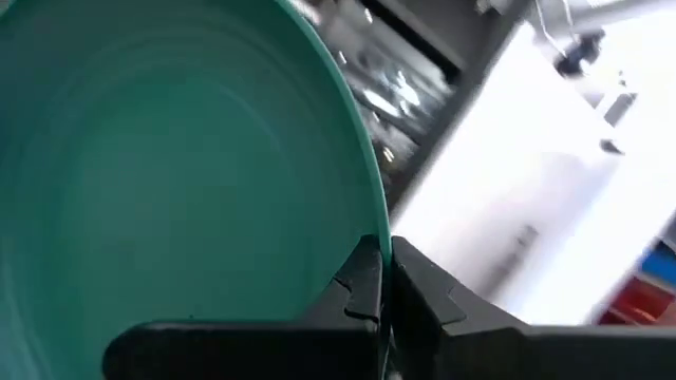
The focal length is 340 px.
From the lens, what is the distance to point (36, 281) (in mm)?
160

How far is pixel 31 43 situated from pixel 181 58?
0.201ft

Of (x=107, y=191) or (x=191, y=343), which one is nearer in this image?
(x=191, y=343)

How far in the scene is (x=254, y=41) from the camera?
5.15 inches

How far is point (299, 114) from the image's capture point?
5.22 inches

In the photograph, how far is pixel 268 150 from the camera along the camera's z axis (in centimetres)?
14.4

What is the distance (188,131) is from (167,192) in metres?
0.030

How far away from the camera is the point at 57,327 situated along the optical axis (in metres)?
0.161

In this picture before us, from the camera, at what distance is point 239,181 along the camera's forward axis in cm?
14.9

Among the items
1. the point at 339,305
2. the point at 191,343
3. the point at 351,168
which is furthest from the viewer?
the point at 351,168

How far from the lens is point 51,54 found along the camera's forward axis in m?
0.145

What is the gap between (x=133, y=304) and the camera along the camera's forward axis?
163 millimetres

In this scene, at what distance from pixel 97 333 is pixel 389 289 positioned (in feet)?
0.509

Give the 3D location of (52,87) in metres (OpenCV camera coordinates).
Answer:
(-0.129, -0.048, 0.151)

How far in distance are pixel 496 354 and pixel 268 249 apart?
0.122 m

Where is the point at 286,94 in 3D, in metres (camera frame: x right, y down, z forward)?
(-0.021, -0.039, 0.133)

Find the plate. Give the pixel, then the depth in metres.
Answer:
[169, 179], 0.154 metres

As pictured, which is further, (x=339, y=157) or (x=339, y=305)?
(x=339, y=157)
